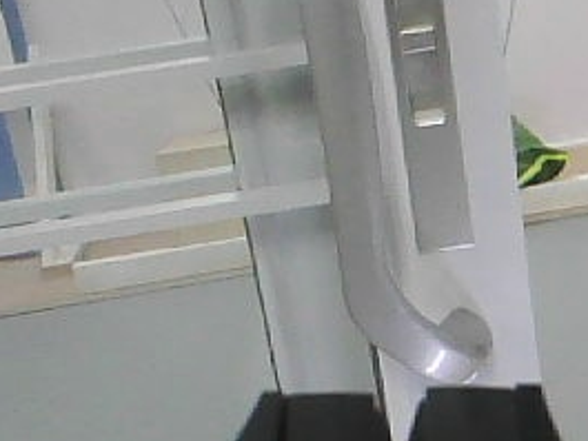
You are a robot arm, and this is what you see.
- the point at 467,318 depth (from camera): 20.7 inches
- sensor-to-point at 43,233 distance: 20.7 inches
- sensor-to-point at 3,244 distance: 21.4 inches
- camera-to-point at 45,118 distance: 20.5 inches
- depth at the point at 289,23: 18.9 inches
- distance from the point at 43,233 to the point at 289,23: 6.1 inches
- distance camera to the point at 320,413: 4.3 inches
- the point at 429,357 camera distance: 20.1 inches
